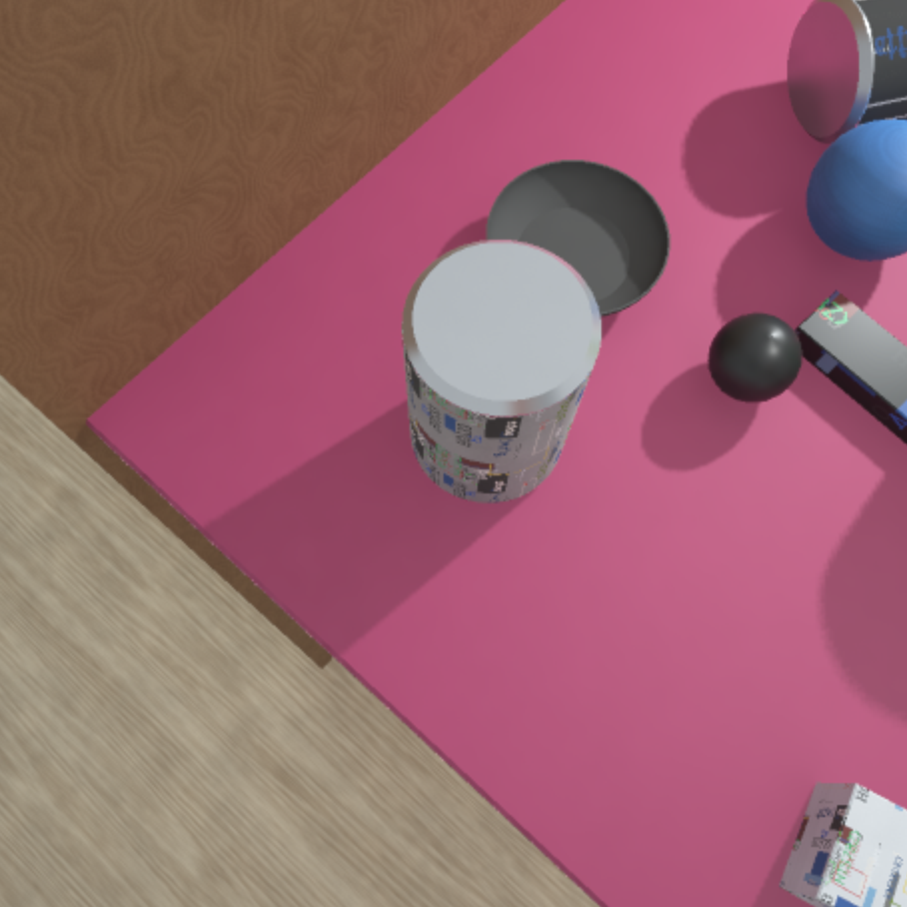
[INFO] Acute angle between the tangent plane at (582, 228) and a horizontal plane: 0°
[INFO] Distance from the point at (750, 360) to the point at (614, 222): 11.4 cm
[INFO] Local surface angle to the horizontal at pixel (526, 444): 90°
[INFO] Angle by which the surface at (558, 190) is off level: 38°
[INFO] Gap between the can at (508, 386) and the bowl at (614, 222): 2.6 cm
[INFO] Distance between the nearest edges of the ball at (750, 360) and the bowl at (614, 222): 3.8 cm
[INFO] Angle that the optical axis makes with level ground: 69°
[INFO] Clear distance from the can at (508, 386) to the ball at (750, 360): 7.3 cm
